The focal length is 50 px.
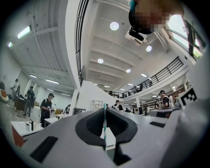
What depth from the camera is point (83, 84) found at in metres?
4.899

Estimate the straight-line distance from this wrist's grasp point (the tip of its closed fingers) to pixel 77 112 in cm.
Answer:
325.8

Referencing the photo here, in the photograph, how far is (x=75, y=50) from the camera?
198.8cm

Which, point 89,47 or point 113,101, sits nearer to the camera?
point 89,47

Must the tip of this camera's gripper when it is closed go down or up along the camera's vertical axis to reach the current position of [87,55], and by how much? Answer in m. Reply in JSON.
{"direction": "up", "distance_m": 2.728}

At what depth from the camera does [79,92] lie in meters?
4.275

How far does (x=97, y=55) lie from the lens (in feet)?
18.185

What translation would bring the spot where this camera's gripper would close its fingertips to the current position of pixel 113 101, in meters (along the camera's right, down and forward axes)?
(0.916, 1.914, 5.035)

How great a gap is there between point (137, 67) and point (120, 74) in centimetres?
290.8

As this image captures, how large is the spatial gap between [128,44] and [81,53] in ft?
14.665

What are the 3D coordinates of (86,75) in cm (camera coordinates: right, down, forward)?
(-270.8, -129.4, 730.3)

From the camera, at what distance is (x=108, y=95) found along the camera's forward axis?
5213mm

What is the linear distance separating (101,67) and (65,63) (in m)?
6.118

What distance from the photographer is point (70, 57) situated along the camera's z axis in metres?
1.413

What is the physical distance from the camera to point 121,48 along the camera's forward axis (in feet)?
14.984

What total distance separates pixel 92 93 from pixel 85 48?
4.085m

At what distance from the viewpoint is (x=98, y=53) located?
17.287 ft

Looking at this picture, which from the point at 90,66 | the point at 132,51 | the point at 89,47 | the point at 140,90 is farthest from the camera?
the point at 90,66

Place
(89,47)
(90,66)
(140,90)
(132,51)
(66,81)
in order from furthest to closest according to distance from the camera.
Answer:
1. (90,66)
2. (140,90)
3. (132,51)
4. (89,47)
5. (66,81)

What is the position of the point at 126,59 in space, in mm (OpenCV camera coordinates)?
(2802, -3135, 5757)

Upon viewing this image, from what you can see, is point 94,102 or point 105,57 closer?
point 94,102

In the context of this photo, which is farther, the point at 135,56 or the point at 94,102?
the point at 135,56

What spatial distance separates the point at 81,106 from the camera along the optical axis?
383.5 cm

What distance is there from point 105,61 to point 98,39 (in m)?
2.845

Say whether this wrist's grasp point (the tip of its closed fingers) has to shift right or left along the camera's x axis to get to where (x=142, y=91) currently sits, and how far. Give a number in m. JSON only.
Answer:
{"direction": "right", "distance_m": 4.106}

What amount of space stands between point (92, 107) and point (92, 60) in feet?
18.340

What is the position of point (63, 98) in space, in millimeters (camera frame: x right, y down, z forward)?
(-5547, 2064, 5449)
